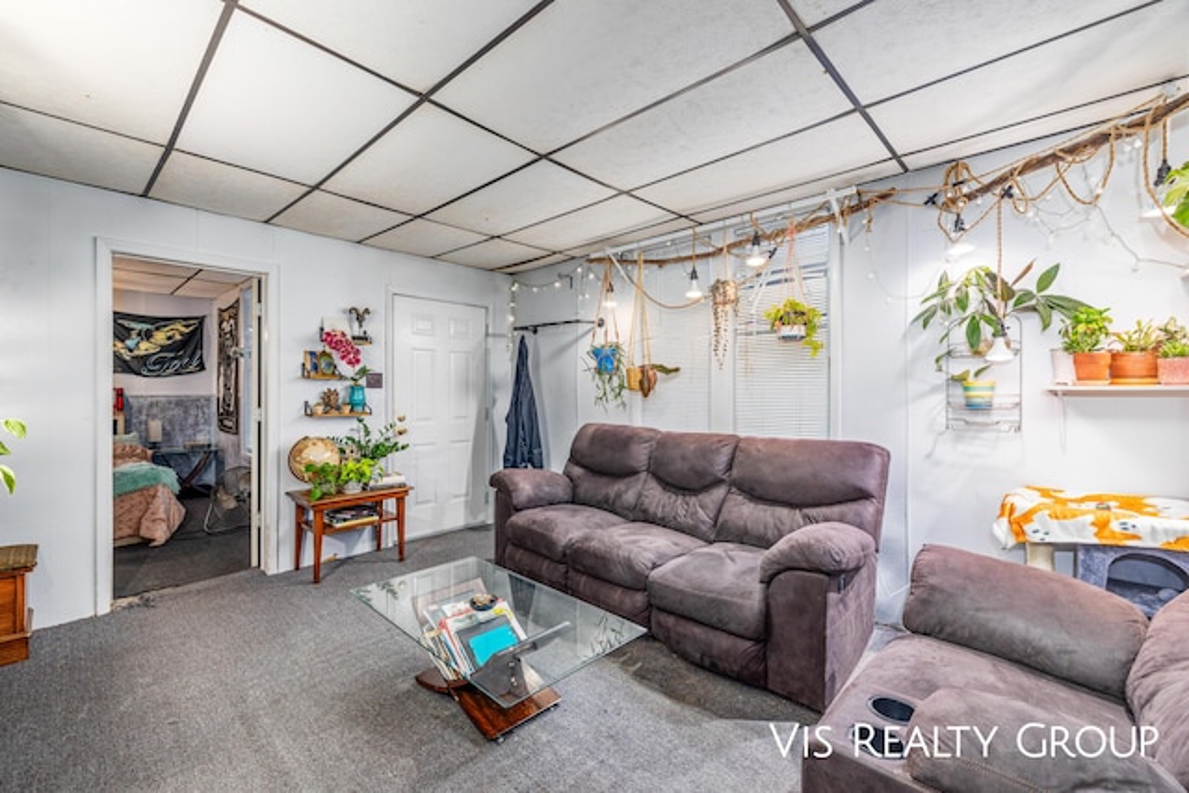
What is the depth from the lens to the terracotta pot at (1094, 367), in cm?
217.3
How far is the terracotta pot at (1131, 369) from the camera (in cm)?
210.0
